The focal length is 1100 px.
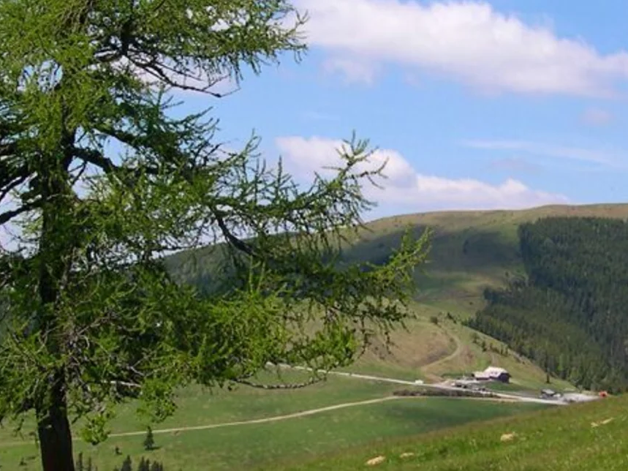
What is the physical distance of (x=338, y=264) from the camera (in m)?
17.8

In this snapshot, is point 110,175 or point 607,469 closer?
point 110,175

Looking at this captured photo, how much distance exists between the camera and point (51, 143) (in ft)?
50.5

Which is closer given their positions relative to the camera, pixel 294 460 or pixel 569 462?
pixel 569 462

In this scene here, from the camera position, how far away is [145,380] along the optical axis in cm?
1456

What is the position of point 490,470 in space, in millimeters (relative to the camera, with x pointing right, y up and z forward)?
(4187, -5565, 25788)

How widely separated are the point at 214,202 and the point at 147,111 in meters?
1.84

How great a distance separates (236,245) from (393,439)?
1051 inches

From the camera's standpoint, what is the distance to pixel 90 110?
51.5 feet

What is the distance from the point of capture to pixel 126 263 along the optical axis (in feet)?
53.0

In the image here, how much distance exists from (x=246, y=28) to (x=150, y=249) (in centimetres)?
397

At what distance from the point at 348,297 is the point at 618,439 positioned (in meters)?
15.4

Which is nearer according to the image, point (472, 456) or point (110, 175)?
point (110, 175)

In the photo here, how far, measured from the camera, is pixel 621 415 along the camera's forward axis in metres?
36.8

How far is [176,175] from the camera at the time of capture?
1583 cm

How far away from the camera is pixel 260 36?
17415 mm

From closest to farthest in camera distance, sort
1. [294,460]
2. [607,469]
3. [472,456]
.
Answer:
[607,469] → [472,456] → [294,460]

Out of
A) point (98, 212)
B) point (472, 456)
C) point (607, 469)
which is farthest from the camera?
point (472, 456)

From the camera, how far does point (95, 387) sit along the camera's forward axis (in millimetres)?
15399

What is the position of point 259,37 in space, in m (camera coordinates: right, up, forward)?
(-0.85, 3.12, 17.42)

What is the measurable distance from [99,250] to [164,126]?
2.17 metres

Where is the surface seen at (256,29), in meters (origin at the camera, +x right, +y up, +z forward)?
(-0.90, 3.25, 17.45)

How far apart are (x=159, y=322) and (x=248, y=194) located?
2281mm
